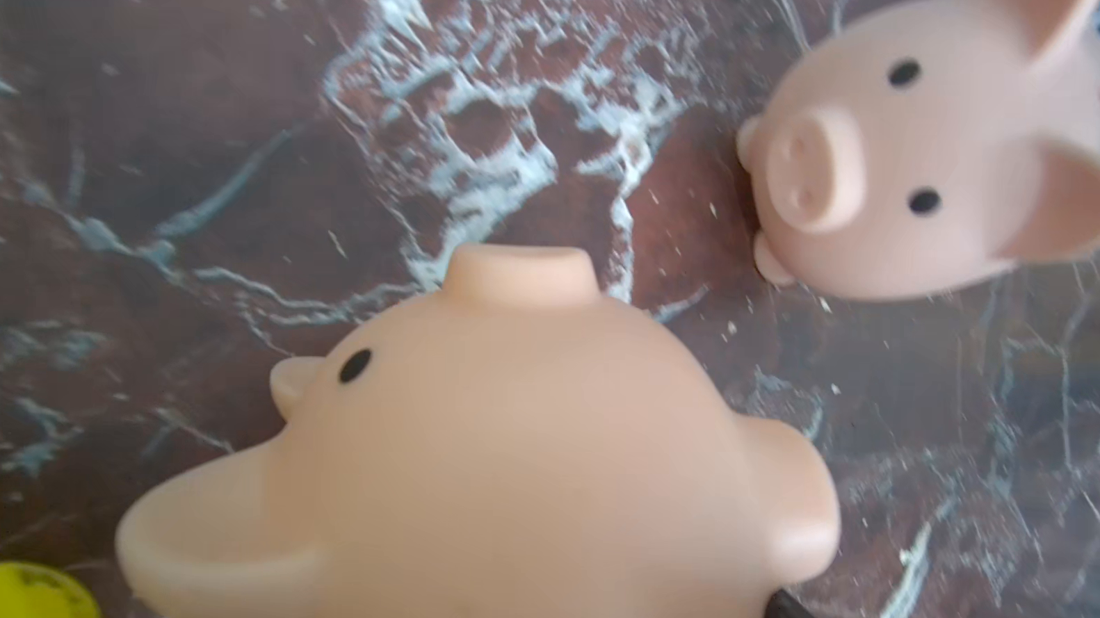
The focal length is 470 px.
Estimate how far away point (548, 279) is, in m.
0.082
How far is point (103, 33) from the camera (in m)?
0.130
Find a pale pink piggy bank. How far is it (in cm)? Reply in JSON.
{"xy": [929, 151], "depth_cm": 14.0}
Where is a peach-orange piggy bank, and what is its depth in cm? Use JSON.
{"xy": [512, 533], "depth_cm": 6.3}
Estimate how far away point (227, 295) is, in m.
0.138
